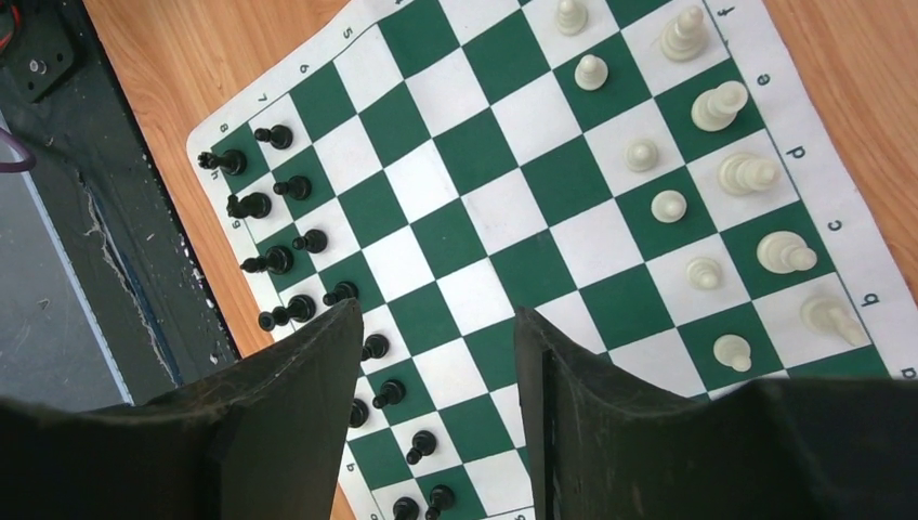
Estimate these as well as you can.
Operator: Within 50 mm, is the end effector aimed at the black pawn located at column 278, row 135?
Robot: no
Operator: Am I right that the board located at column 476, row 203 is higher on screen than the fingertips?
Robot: yes
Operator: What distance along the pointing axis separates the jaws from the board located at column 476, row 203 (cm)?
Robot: approx. 11.1 cm
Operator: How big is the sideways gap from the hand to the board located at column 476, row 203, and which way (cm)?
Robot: 1.8 cm to the right
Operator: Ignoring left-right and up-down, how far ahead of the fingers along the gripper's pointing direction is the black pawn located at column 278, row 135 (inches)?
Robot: approx. 6.5 in
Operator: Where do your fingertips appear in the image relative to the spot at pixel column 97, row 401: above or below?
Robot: above
